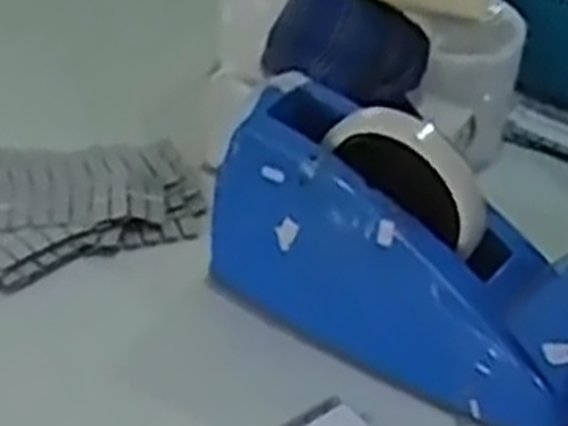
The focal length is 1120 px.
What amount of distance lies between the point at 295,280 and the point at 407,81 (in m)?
0.128

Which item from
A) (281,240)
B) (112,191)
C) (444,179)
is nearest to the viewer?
(444,179)

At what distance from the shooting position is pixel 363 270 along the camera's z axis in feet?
1.774

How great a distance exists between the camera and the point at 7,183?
2.159 ft

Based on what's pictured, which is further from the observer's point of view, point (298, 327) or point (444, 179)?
point (298, 327)

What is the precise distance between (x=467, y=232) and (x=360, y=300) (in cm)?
6.7

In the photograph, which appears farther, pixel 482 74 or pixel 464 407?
pixel 482 74

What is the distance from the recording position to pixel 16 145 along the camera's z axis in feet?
2.270

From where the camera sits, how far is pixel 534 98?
0.734 metres

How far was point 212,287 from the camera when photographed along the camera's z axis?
0.600 metres

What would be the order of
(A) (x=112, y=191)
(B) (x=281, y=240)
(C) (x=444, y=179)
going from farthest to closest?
(A) (x=112, y=191) → (B) (x=281, y=240) → (C) (x=444, y=179)

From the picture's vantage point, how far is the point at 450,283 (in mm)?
520

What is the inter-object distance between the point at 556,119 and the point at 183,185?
24.7cm

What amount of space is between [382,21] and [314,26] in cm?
3.9

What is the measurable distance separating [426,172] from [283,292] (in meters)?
0.108

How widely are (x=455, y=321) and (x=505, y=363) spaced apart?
31 millimetres

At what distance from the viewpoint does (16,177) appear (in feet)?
2.173

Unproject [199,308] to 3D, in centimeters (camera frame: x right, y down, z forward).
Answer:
(-4.3, 5.0, 59.1)

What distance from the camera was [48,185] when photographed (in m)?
0.655

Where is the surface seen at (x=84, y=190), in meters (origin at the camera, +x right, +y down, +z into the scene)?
(-0.111, -0.013, 0.649)

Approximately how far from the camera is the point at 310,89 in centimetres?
56.5

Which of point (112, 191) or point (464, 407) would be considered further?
point (112, 191)

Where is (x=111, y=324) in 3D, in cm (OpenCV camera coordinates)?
(-8.8, 5.7, 58.6)
